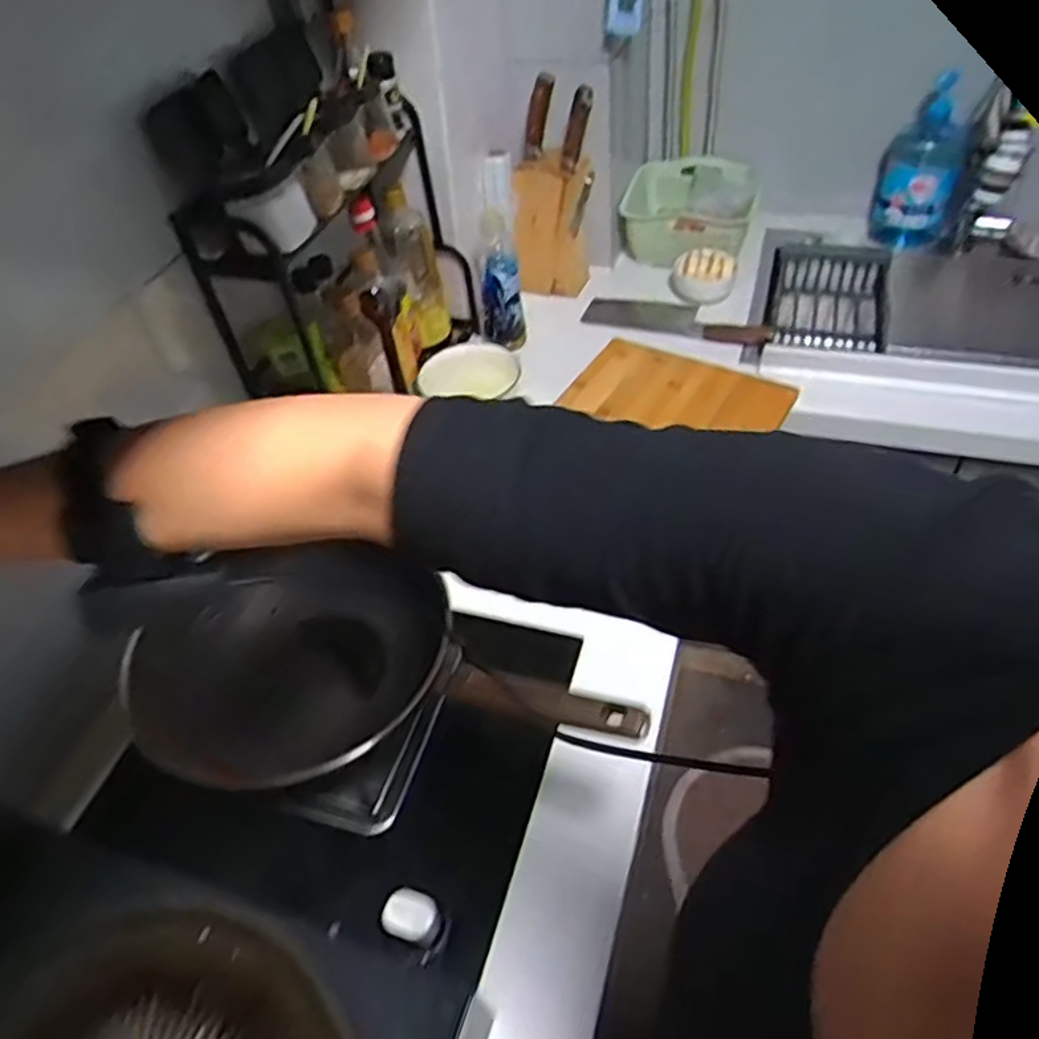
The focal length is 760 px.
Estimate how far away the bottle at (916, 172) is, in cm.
124.2
